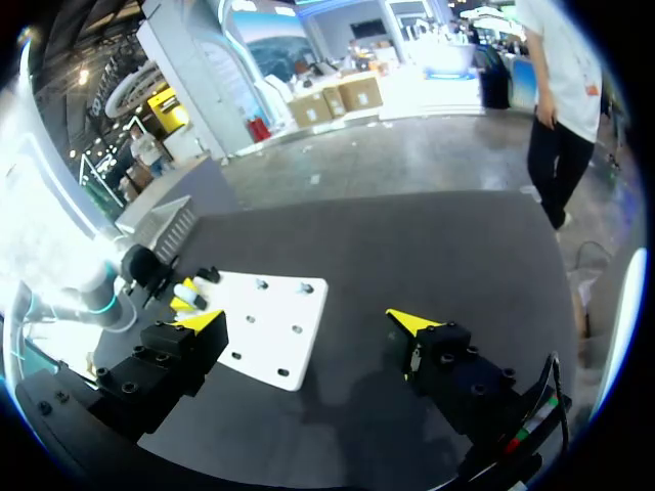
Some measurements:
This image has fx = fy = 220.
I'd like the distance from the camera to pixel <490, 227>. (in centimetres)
24.5 cm
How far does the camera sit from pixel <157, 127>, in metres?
4.405 m
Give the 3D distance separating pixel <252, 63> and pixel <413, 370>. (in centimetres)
419.6 cm
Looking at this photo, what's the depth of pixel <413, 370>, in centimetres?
6.9 cm
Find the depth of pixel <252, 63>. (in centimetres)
271.3 cm
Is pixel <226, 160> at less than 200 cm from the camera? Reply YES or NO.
NO
